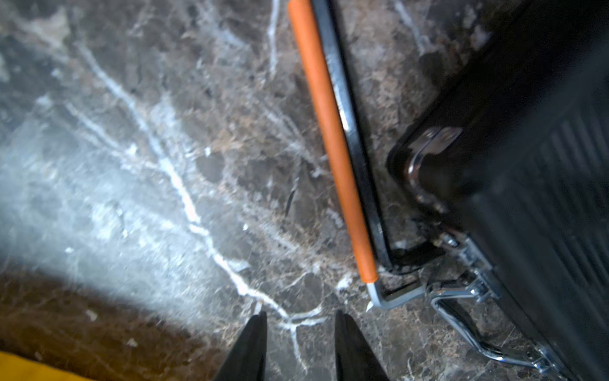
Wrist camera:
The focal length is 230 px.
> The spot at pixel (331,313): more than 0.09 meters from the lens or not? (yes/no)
yes
